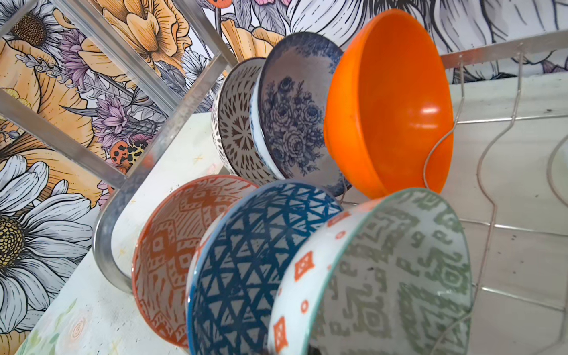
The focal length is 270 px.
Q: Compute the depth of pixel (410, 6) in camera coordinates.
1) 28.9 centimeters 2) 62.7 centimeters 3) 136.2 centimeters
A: 1
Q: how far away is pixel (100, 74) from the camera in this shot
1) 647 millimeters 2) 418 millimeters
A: 1
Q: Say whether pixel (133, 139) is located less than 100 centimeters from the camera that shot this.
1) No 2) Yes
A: 2
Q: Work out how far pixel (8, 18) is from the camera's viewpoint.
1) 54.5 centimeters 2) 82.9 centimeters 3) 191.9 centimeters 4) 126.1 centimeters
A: 1
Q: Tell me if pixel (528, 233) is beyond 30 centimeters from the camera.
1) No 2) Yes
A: 1
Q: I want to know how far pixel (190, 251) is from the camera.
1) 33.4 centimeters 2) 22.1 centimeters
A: 2
